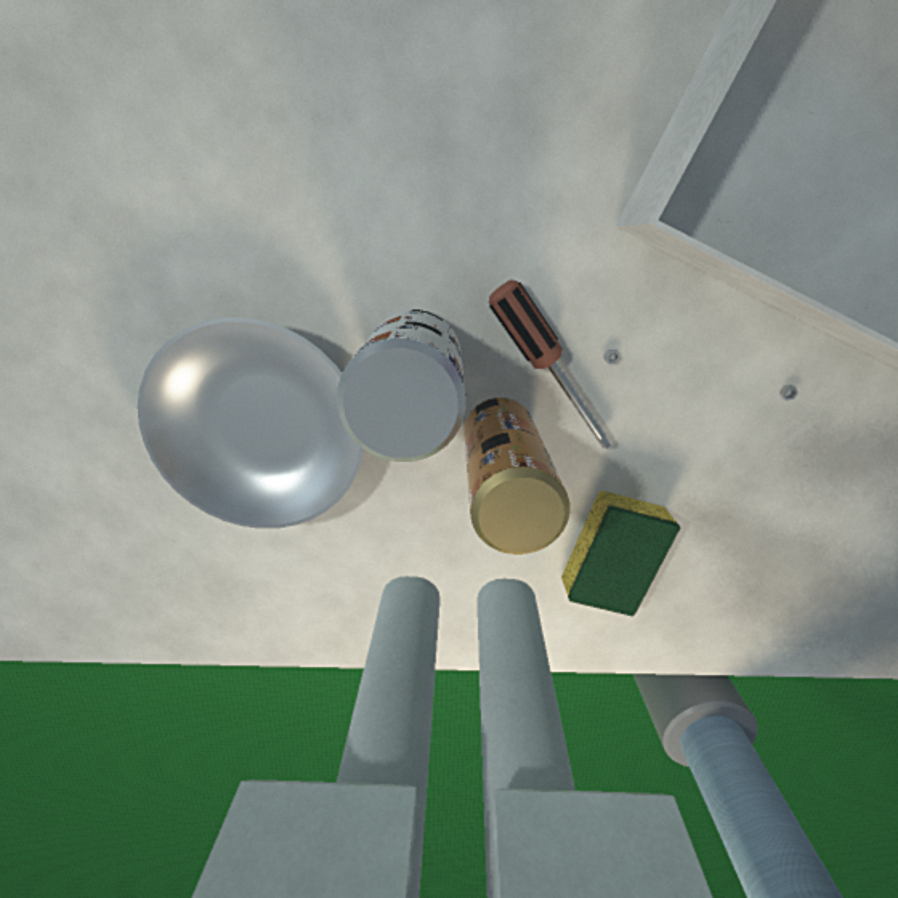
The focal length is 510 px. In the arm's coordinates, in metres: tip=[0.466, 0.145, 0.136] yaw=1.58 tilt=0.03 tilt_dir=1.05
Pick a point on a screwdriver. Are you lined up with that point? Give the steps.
Screwdriver: at (539, 343)
Going straight down, the gripper lands at: (453, 405)
Offset right in the picture ≈ 0.058 m
Offset up in the picture ≈ 0.013 m
Picture right, in the arm's axes = (cos(yaw), sin(yaw)) = (cos(1.58), sin(1.58)) = (-0.009, 1.000)
Picture up, in the arm's axes = (-sin(yaw), cos(yaw)) = (-1.000, -0.009)
Move = offset right × picture right + offset up × picture up = 0.058 × (-0.009, 1.000) + 0.013 × (-1.000, -0.009) = (-0.014, 0.058) m
New position = tip + move = (0.466, 0.145) + (-0.014, 0.058) = (0.452, 0.203) m
Distance to move = √((-0.014)² + 0.058²) = 0.060 m
Lined up (within 0.02 m)? 0.060 ≥ 0.02, so no
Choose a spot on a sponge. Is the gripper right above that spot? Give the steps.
Sponge: at (618, 554)
Going straight down, the gripper lands at: (453, 405)
Offset right in the picture ≈ 0.130 m
Offset up in the picture ≈ -0.146 m
Picture right, in the arm's axes = (cos(yaw), sin(yaw)) = (cos(1.58), sin(1.58)) = (-0.009, 1.000)
Picture up, in the arm's axes = (-sin(yaw), cos(yaw)) = (-1.000, -0.009)
Move = offset right × picture right + offset up × picture up = 0.130 × (-0.009, 1.000) + (-0.146) × (-1.000, -0.009) = (0.145, 0.131) m
New position = tip + move = (0.466, 0.145) + (0.145, 0.131) = (0.611, 0.276) m
Distance to move = √(0.145² + 0.131²) = 0.195 m
Lined up (within 0.02 m)? 0.195 ≥ 0.02, so no
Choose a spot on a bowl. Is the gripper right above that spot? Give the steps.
Bowl: at (247, 424)
Going straight down, the gripper lands at: (453, 405)
Offset right in the picture ≈ -0.154 m
Offset up in the picture ≈ -0.052 m
Picture right, in the arm's axes = (cos(yaw), sin(yaw)) = (cos(1.58), sin(1.58)) = (-0.009, 1.000)
Picture up, in the arm's axes = (-sin(yaw), cos(yaw)) = (-1.000, -0.009)
Move = offset right × picture right + offset up × picture up = -0.154 × (-0.009, 1.000) + (-0.052) × (-1.000, -0.009) = (0.053, -0.154) m
New position = tip + move = (0.466, 0.145) + (0.053, -0.154) = (0.519, -0.009) m
Distance to move = √(0.053² + (-0.154)²) = 0.163 m
Lined up (within 0.02 m)? 0.163 ≥ 0.02, so no
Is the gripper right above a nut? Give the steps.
Nut: at (792, 392)
Going straight down, the gripper lands at: (453, 405)
Offset right in the picture ≈ 0.253 m
Offset up in the picture ≈ -0.024 m, after correcting for the viewing angle (in raw pixels, the point is above the landing spot)
Picture right, in the arm's axes = (cos(yaw), sin(yaw)) = (cos(1.58), sin(1.58)) = (-0.009, 1.000)
Picture up, in the arm's axes = (-sin(yaw), cos(yaw)) = (-1.000, -0.009)
Move = offset right × picture right + offset up × picture up = 0.253 × (-0.009, 1.000) + (-0.024) × (-1.000, -0.009) = (0.022, 0.253) m
New position = tip + move = (0.466, 0.145) + (0.022, 0.253) = (0.488, 0.398) m
Distance to move = √(0.022² + 0.253²) = 0.254 m
Lined up (within 0.02 m)? 0.254 ≥ 0.02, so no
